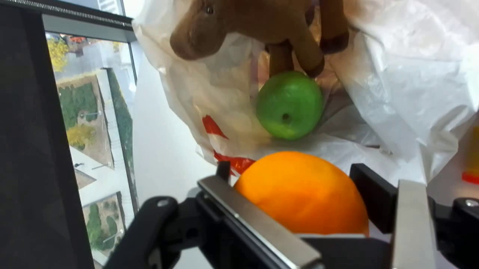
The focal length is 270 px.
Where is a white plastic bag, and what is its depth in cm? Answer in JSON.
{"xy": [404, 86], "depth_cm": 24.9}
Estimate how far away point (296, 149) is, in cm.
33.1
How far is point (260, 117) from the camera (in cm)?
31.8
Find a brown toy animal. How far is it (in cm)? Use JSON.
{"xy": [254, 22], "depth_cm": 24.8}
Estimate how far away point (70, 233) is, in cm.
96.3
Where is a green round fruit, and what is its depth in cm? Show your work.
Pixel: (290, 106)
Edge pixels: (269, 132), (310, 78)
Apparent size = √((310 - 269)² + (132 - 78)²) = 68 px
True size ≈ 7.5 cm
Depth = focal length × true size / apparent size = 270 × 7.5 / 68 = 29.8 cm
